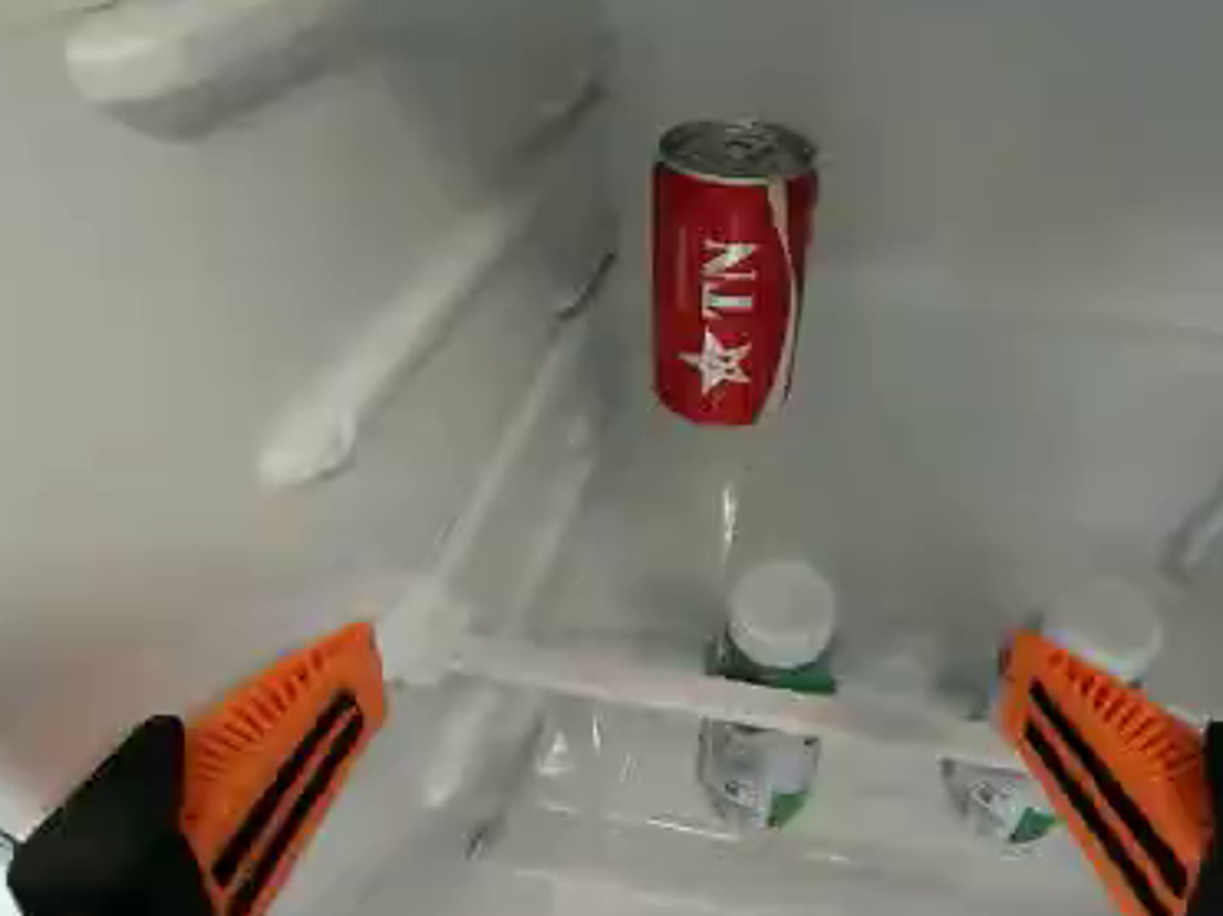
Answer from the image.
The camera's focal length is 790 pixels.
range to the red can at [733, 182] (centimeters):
25
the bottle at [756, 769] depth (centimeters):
34
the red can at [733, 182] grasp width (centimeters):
5
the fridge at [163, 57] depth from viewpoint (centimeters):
13
